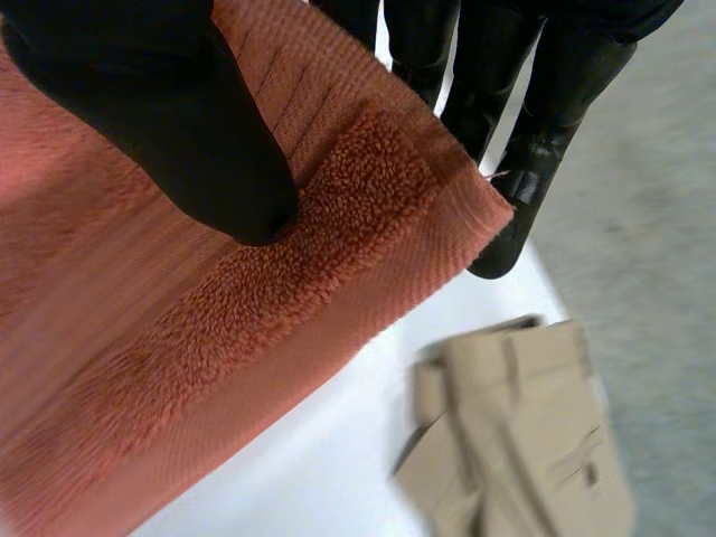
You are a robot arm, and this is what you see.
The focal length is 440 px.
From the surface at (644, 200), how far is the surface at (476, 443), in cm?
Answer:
40.0 cm.
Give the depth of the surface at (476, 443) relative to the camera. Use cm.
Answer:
30.9 cm.
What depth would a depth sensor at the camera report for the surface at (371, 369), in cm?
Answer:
32.8 cm.
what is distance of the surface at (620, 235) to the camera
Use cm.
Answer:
55.6 cm.
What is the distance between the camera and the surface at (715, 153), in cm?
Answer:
47.6 cm.
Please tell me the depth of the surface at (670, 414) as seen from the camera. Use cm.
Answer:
58.1 cm.
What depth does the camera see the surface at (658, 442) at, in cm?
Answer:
60.1 cm.
